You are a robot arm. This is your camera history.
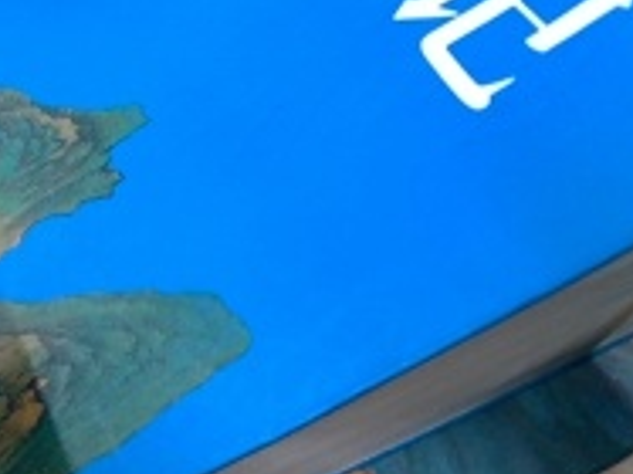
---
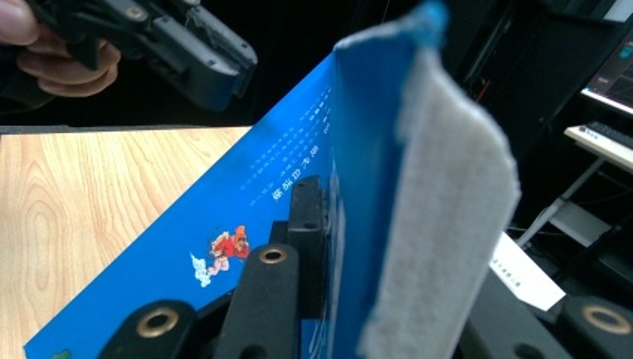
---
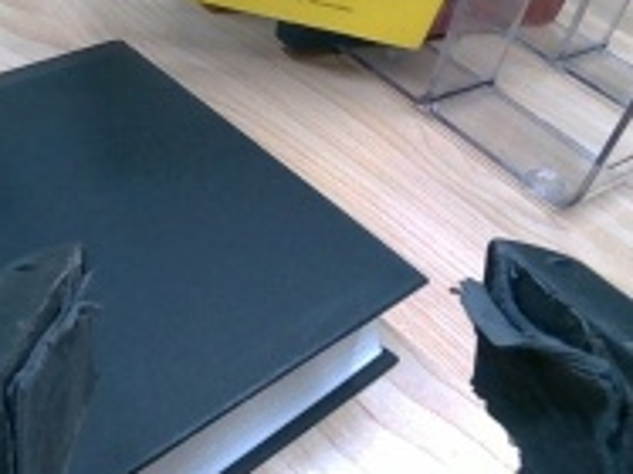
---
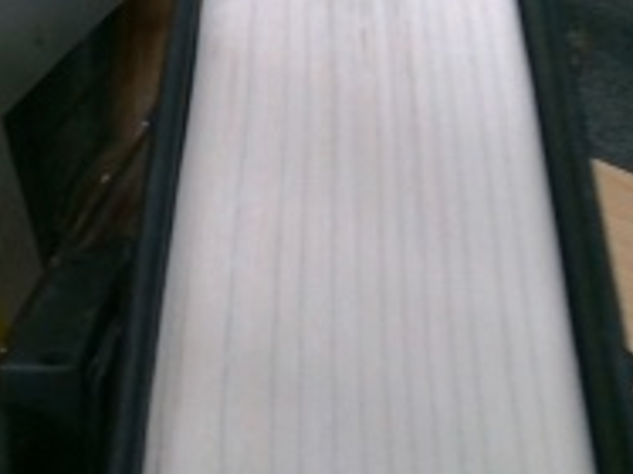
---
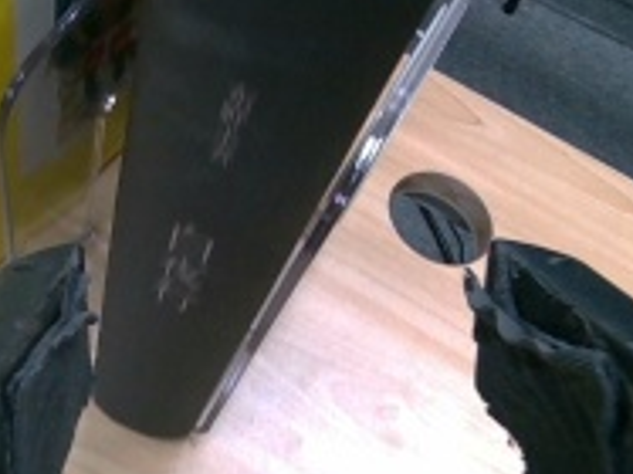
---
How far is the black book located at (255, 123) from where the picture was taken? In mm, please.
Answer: 111 mm or so.
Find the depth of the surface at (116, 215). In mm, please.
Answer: 151 mm from the camera.
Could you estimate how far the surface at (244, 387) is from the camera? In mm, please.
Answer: It's 273 mm away.
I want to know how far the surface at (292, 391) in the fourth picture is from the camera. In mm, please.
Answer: It's 69 mm away.
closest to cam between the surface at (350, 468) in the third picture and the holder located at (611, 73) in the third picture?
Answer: the surface at (350, 468) in the third picture
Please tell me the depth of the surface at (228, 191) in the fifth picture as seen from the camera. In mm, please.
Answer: I'd estimate 126 mm.
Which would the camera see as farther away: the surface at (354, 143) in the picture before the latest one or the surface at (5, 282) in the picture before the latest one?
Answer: I'd go with the surface at (5, 282) in the picture before the latest one.
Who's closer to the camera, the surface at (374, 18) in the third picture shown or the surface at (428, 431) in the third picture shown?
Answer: The surface at (428, 431) in the third picture shown sits closer.
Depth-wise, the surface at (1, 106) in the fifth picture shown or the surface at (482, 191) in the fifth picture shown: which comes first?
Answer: The nearer one is the surface at (1, 106) in the fifth picture shown.
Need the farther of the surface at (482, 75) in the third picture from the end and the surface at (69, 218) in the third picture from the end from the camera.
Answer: Farther: the surface at (482, 75) in the third picture from the end
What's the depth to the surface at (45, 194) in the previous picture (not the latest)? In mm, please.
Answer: That's 150 mm.
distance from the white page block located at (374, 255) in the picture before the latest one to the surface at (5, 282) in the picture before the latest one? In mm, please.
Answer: About 104 mm apart.
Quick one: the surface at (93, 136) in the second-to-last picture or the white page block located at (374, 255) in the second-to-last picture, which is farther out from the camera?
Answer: The farther one is the surface at (93, 136) in the second-to-last picture.
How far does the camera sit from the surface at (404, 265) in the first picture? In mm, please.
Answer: It's roughly 87 mm from the lens.
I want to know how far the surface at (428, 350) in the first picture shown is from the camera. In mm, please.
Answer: About 82 mm.
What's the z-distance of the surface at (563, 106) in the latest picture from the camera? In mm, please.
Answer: I'd say 1444 mm.
